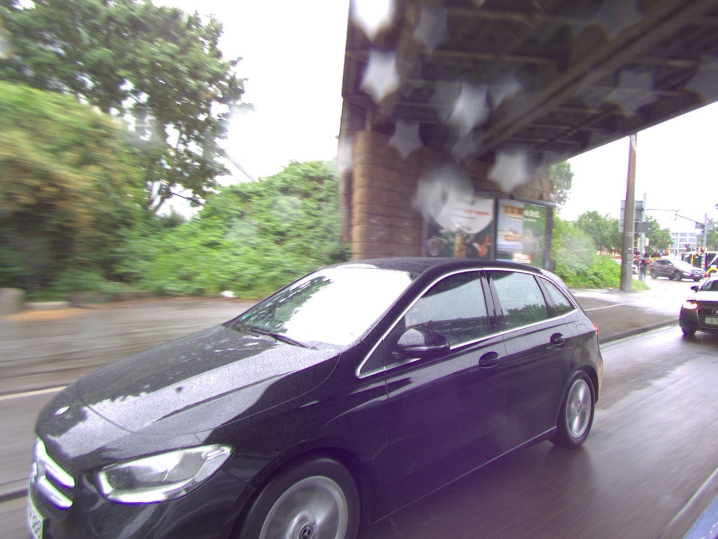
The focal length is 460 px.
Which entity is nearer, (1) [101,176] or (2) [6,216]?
(2) [6,216]

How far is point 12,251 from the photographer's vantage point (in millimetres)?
9202

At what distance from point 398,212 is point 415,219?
80 centimetres

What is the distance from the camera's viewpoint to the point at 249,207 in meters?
19.7

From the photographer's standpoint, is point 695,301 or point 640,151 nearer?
point 695,301

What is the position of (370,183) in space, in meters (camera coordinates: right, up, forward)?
(0.34, 2.34, 12.92)

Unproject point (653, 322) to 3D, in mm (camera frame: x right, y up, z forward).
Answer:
(7036, -1227, 10710)

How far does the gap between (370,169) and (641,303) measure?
32.0ft

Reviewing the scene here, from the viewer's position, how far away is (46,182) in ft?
28.2

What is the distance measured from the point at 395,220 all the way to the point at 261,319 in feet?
33.8

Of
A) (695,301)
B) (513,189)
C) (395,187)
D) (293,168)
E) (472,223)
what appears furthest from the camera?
(293,168)

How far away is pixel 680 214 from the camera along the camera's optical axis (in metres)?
40.6

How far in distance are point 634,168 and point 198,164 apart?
2218cm

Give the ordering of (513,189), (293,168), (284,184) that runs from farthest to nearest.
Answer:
(293,168)
(284,184)
(513,189)

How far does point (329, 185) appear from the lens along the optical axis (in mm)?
20487

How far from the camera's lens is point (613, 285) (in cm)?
2197

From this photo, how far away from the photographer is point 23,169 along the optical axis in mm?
8540

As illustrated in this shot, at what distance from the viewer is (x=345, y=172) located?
14640 mm

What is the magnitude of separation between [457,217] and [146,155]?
14.0m

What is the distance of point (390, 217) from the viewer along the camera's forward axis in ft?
44.1

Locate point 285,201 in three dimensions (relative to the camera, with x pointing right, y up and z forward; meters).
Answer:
(-2.96, 2.66, 18.54)

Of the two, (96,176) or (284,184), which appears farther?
(284,184)

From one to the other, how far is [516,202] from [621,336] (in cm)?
914
